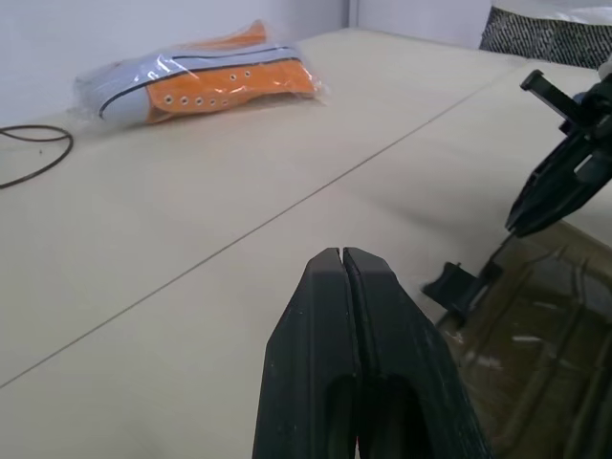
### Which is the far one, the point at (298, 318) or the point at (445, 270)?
the point at (445, 270)

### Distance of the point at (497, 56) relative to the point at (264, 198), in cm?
around 58.9 centimetres

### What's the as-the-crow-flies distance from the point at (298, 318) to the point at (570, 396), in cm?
around 19.0 centimetres

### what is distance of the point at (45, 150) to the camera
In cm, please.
around 40.5 centimetres

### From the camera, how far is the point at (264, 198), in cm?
around 32.5 centimetres

